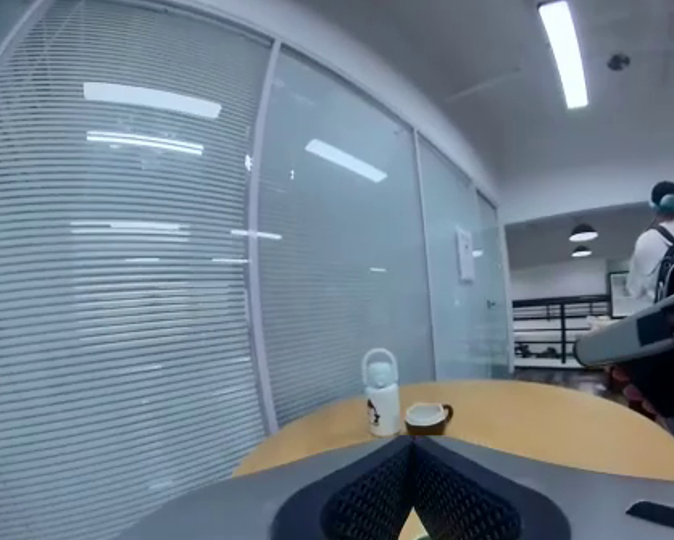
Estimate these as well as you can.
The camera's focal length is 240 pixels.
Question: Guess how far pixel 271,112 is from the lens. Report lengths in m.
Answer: 1.0 m

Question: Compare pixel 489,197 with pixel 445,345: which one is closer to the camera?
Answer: pixel 445,345

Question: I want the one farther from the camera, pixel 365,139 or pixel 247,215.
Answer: pixel 365,139

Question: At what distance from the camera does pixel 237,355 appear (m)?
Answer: 0.8 m

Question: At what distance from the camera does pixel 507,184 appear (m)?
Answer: 2.8 m

